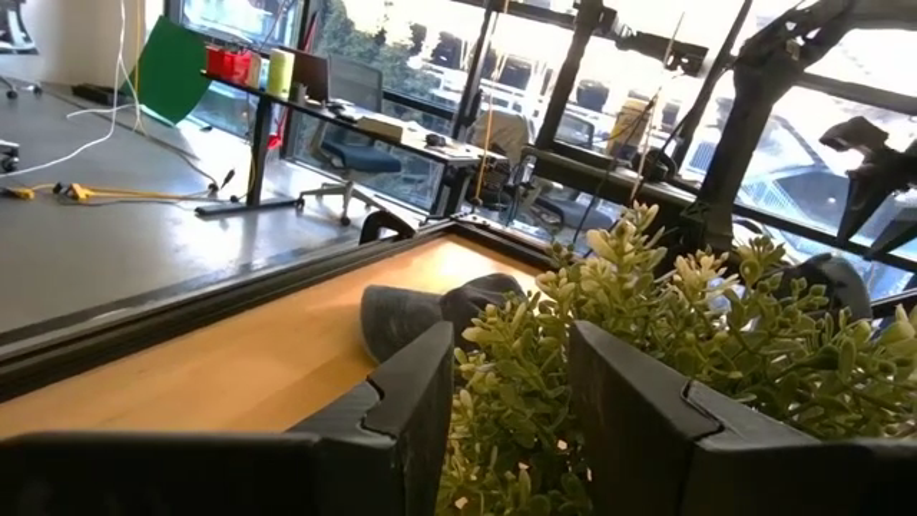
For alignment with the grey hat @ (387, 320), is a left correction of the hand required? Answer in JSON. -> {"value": true}
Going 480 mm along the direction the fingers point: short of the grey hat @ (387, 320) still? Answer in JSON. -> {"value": false}
